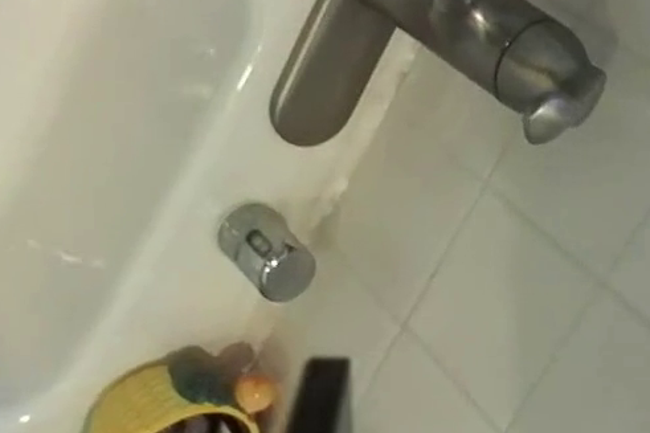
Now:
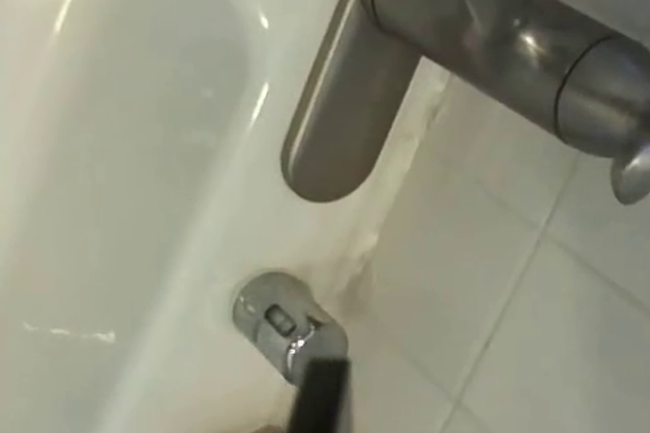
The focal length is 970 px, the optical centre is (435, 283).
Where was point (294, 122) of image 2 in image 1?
[282, 77]
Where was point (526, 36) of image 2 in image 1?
[476, 13]
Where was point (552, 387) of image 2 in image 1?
[483, 313]
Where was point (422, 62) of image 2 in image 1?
[396, 33]
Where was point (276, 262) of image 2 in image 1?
[258, 196]
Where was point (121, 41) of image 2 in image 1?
out of view
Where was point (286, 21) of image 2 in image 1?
out of view
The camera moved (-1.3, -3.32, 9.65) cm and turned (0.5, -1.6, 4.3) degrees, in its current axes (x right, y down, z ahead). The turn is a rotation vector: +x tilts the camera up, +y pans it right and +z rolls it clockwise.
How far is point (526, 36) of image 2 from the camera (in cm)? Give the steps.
Match in image 1: (476, 13)
Lens distortion: small
With the camera's turn undone = (476, 13) rotated by (-0.5, 1.6, -4.3) degrees = (483, 18)
Disparity in x = 483 - 526 = -43 px
Pixels from centre = 483 - 435 = 48 px
Depth = (focal length × move right - pixels from centre × move ahead) / disparity = (970 × (-1.3) - 48 × 9.65) / (-43) = (-1261 - 463.2) / (-43) = -1724.2 / (-43) = 40.1 cm
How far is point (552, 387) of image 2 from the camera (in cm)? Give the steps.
Match in image 1: (483, 313)
Lens distortion: small
With the camera's turn undone = (483, 313) rotated by (-0.5, 1.6, -4.3) degrees = (513, 317)
Disparity in y = 317 - 387 = -70 px
Pixels from centre = 317 - 283 = 34 px
Depth = (focal length × move down - pixels from centre × move ahead) / disparity = (970 × (-3.32) - 34 × 9.65) / (-70) = (-3220.4 - 328.1) / (-70) = -3548.5 / (-70) = 50.7 cm
